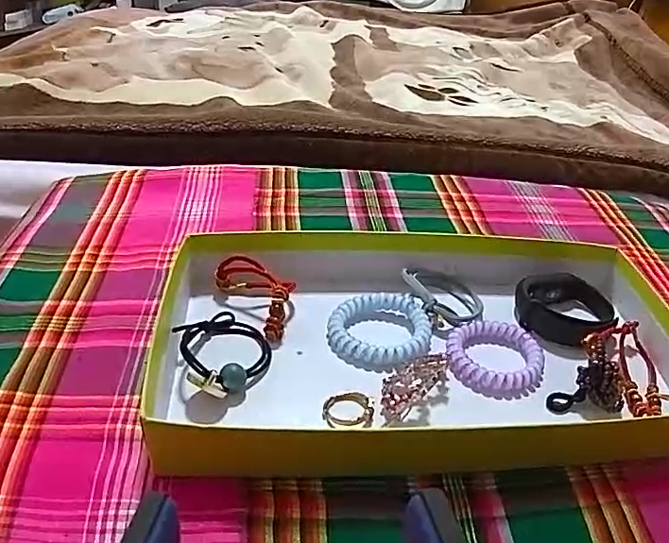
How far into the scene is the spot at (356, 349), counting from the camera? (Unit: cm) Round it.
Approximately 29 cm.
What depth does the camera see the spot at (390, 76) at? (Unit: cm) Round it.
I'd say 105 cm.
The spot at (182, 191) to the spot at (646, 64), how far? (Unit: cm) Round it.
It's about 136 cm.
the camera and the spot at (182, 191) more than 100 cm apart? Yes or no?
No
